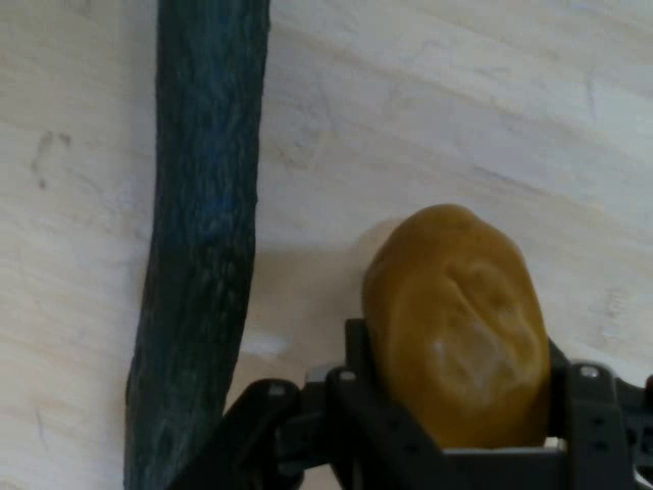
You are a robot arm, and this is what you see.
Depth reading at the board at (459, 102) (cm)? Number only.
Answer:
24.0
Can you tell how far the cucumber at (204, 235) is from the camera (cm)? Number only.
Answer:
19.7
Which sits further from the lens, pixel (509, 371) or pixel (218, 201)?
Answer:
pixel (218, 201)
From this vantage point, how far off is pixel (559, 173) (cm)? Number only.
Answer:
23.8
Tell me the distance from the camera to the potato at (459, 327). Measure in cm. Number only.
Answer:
14.0
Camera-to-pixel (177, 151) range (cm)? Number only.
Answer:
19.8
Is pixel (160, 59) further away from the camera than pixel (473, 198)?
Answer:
No.
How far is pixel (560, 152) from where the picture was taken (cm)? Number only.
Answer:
23.9
